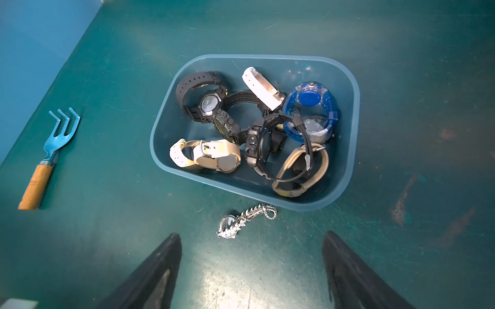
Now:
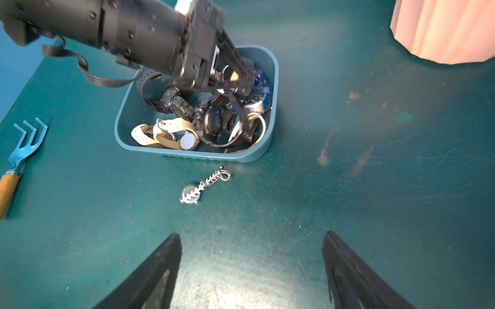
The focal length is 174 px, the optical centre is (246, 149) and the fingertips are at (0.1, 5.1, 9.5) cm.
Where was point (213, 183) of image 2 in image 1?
[254, 217]
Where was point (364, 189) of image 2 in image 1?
[458, 267]
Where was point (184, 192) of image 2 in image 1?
[222, 223]
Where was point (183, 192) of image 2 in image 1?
[220, 224]
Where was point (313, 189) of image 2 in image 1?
[384, 251]
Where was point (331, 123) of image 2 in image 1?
[412, 167]
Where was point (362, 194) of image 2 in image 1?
[455, 273]
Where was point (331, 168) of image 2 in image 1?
[409, 228]
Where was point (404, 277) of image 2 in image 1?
out of view
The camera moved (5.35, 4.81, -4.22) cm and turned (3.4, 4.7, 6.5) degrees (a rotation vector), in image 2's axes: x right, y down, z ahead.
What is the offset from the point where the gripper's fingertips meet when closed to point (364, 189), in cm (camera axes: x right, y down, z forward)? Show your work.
Same point in image 1: (458, 267)
Lens distortion: small
Without the rotation = (458, 267) rotated by (-3.4, -4.7, -6.5) degrees = (444, 248)
Disparity in x = 444 - 364 = 80 px
Pixels from centre = 444 - 246 = 198 px
Depth = (focal length · move right - pixels from centre · move ahead) / disparity = (174 · 5.35 - 198 · (-4.22)) / 80 = (930.9 - (-835.56)) / 80 = 1766.46 / 80 = 22.1 cm
Right of the camera ≈ 15.1 cm
Down from the camera ≈ 4.7 cm
Offset = (right, down, depth) - fingertips = (15.1, 4.7, 22.1) - (0.1, 5.1, 9.5) = (15.0, -0.4, 12.6) cm
Would closing now pinch that exact spot? no
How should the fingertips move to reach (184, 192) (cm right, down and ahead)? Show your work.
Same point in image 1: (222, 223)
Lens distortion: small
Without the rotation = (222, 223) rotated by (-3.4, -4.7, -6.5) degrees = (216, 240)
Disparity in y = 240 - 192 = 48 px
Pixels from centre = 240 - 149 = 91 px
Depth = (focal length · move down - pixels from centre · move ahead) / disparity = (174 · 4.81 - 91 · (-4.22)) / 48 = (836.94 - (-384.02)) / 48 = 1220.96 / 48 = 25.4 cm
Right of the camera ≈ -9.0 cm
Down from the camera ≈ 5.9 cm
Offset = (right, down, depth) - fingertips = (-9.0, 5.9, 25.4) - (0.1, 5.1, 9.5) = (-9.1, 0.8, 15.9) cm
Would closing now pinch that exact spot? no
